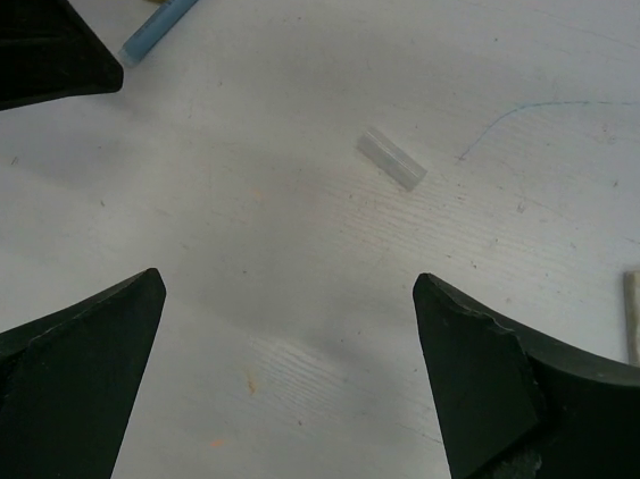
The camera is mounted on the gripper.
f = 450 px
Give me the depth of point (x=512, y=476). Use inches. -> 3.3 in
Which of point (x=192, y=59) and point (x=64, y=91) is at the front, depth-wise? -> point (x=64, y=91)
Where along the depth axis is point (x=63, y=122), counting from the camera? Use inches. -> 10.4 in
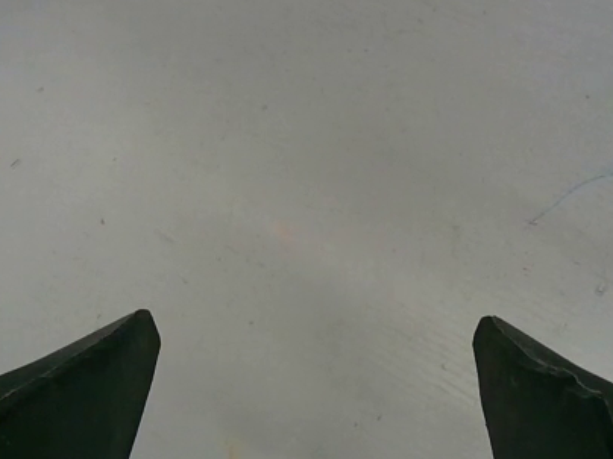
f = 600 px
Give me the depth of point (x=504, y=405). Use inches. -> 4.8 in
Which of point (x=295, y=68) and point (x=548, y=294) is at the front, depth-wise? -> point (x=548, y=294)
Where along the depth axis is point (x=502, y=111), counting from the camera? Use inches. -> 10.9 in
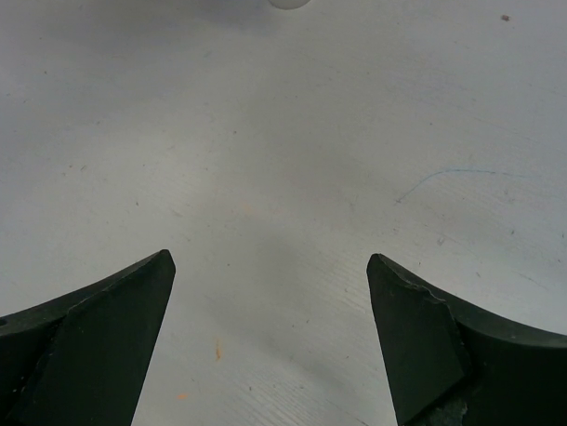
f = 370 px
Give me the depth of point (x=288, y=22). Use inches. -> 13.0 in
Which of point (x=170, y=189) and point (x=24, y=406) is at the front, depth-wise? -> point (x=24, y=406)
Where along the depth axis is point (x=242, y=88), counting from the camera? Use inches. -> 12.5 in
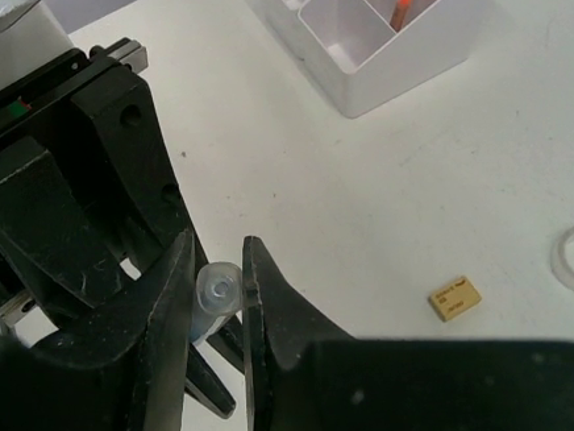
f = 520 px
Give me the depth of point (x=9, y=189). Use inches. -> 5.1 in
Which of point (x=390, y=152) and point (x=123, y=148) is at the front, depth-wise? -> point (x=123, y=148)
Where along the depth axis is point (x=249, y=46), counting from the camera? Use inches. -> 22.2 in
